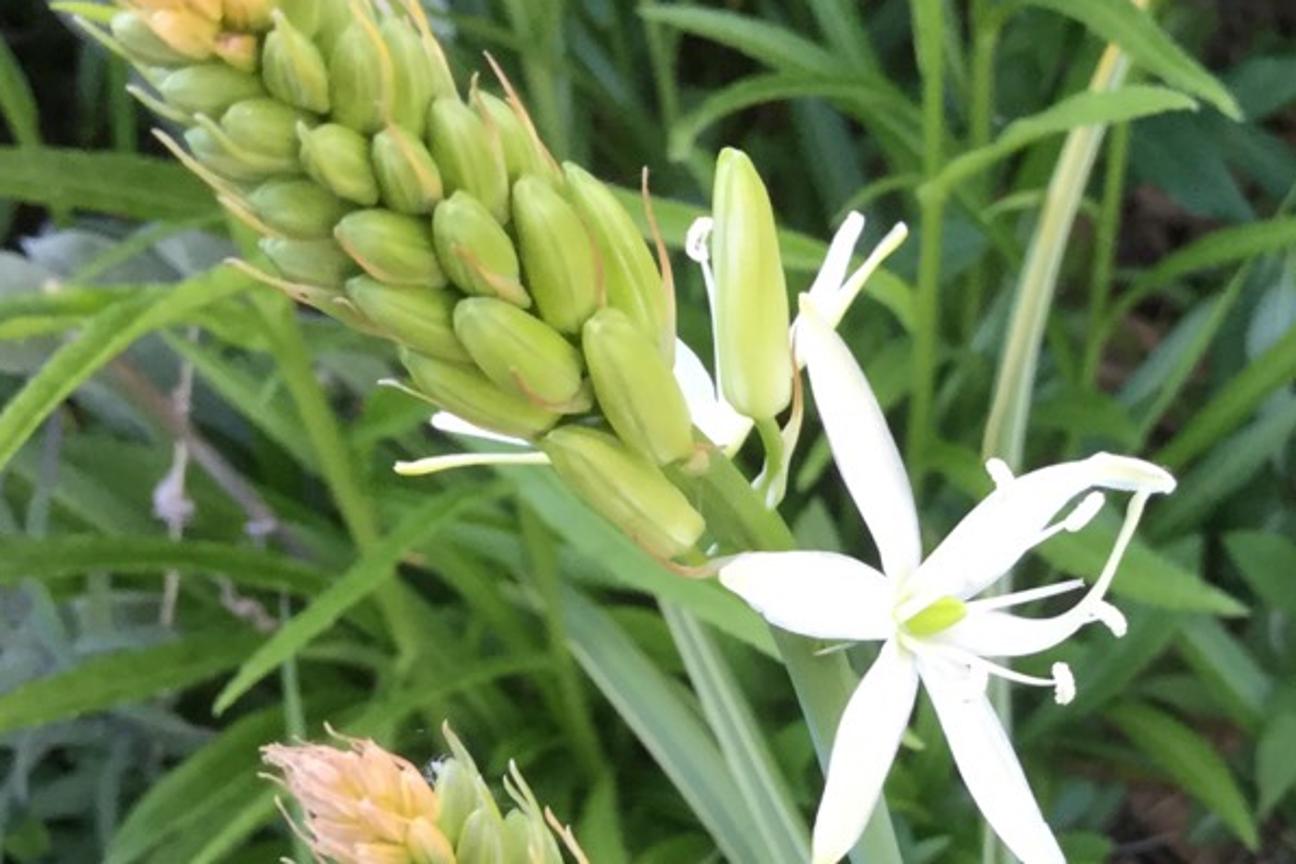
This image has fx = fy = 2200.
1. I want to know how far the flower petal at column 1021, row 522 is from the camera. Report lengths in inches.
Roughly 7.3 inches.
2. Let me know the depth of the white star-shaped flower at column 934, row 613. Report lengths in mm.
The white star-shaped flower at column 934, row 613 sits about 186 millimeters away.
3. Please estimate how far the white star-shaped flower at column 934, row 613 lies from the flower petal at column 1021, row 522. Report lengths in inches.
Somewhere around 0.4 inches.
